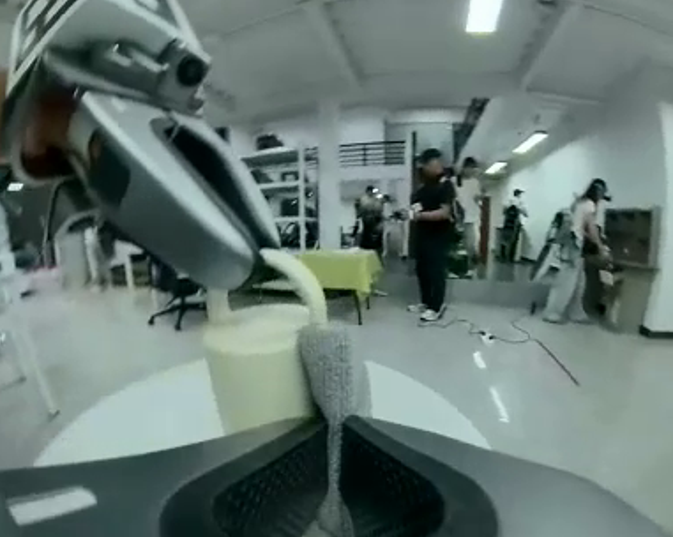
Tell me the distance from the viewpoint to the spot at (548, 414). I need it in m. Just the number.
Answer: 1.051
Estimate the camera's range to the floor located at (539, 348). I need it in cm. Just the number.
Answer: 176.4
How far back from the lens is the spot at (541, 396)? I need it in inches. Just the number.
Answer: 47.3
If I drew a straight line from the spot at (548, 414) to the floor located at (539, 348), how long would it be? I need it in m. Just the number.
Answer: 0.888
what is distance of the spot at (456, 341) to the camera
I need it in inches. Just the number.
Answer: 79.4
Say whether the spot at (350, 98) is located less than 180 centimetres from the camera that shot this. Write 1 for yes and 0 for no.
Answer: 0
